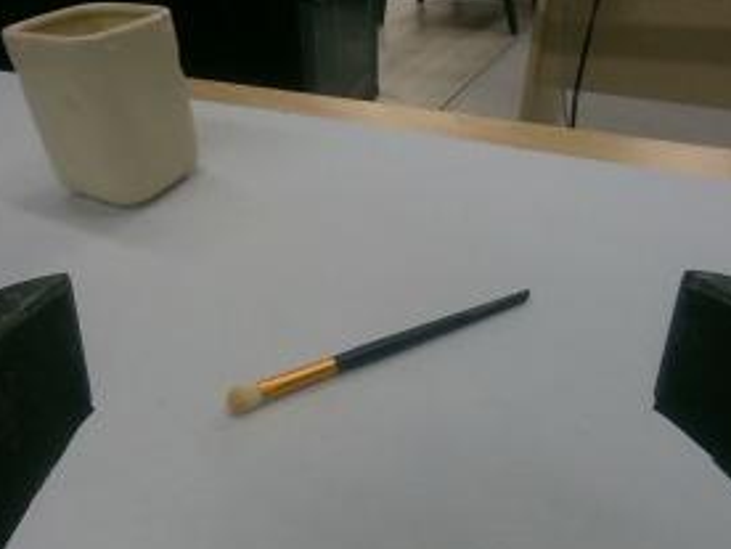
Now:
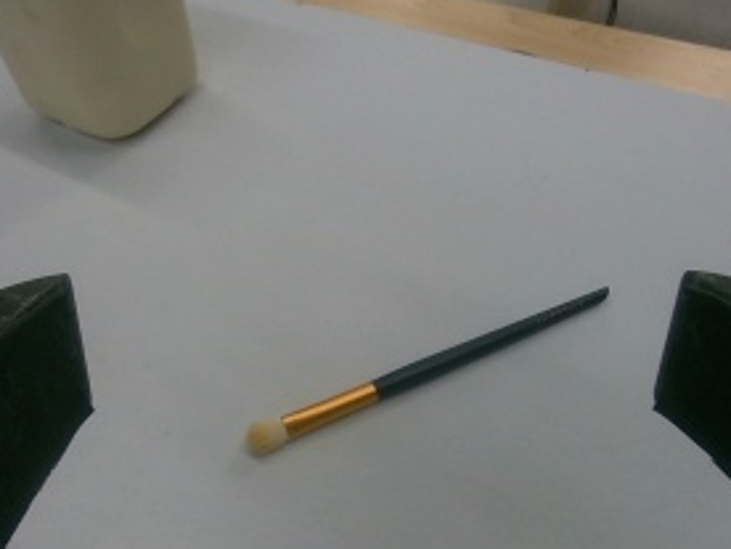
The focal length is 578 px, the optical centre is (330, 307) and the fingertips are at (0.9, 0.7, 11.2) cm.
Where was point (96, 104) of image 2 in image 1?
[116, 173]
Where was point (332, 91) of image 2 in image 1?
[310, 169]
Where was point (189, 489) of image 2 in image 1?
[176, 441]
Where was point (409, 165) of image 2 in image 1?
[371, 215]
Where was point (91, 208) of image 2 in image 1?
[105, 253]
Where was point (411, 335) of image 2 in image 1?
[367, 327]
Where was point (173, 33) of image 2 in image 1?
[179, 122]
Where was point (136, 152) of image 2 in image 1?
[145, 215]
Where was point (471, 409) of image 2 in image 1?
[416, 377]
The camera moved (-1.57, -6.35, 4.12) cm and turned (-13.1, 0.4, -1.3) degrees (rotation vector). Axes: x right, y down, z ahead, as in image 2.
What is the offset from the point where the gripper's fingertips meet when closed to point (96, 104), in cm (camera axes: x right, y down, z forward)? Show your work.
In image 1: (116, 173)
Lens distortion: small
With the camera's turn undone = (116, 173) rotated by (13.1, -0.4, 1.3) degrees = (98, 17)
Shift in y = 17 - 104 = -87 px
Pixels from centre = 17 - 307 = -290 px
Depth = (focal length · move down - pixels from centre · move ahead) / shift = (578 · (-6.35) - (-290) · 4.12) / (-87) = (-3670.3 - (-1194.8)) / (-87) = -2475.5 / (-87) = 28.5 cm
Right of the camera = (x - centre x) · depth / focal length = (96 - 330) · 28.5 / 578 = -11.5 cm
Down from the camera = (y - centre y) · depth / focal length = (104 - 307) · 28.5 / 578 = -10.0 cm
Offset = (right, down, depth) - fingertips = (-11.5, -10.0, 28.5) - (0.9, 0.7, 11.2) = (-12.4, -10.7, 17.3) cm
Between the fingers? no
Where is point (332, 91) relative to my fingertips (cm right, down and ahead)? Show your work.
In image 1: (310, 169)
Lens distortion: small
With the camera's turn undone = (310, 169) rotated by (13.1, -0.4, 1.3) degrees = (309, 18)
Shift in y = 18 - 91 = -73 px
Pixels from centre = 18 - 307 = -289 px
Depth = (focal length · move down - pixels from centre · move ahead) / shift = (578 · (-6.35) - (-289) · 4.12) / (-73) = (-3670.3 - (-1190.68)) / (-73) = -2479.62 / (-73) = 34.0 cm
Right of the camera = (x - centre x) · depth / focal length = (332 - 330) · 34.0 / 578 = 0.1 cm
Down from the camera = (y - centre y) · depth / focal length = (91 - 307) · 34.0 / 578 = -12.7 cm
Offset = (right, down, depth) - fingertips = (0.1, -12.7, 34.0) - (0.9, 0.7, 11.2) = (-0.8, -13.4, 22.8) cm
Between the fingers? no
